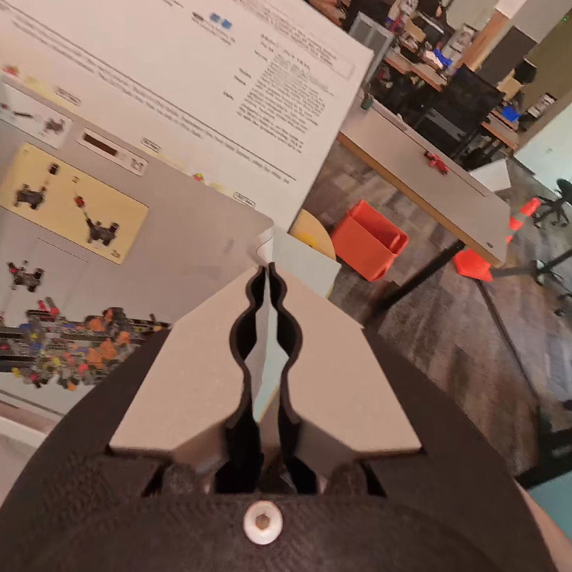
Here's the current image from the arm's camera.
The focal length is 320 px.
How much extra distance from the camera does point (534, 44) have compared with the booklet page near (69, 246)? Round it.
3.0 m.
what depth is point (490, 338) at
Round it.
2.4 m.
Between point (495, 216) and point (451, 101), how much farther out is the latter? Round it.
1.5 m.
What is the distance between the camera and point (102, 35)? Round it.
0.2 m.
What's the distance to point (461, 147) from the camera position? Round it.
3.2 m.
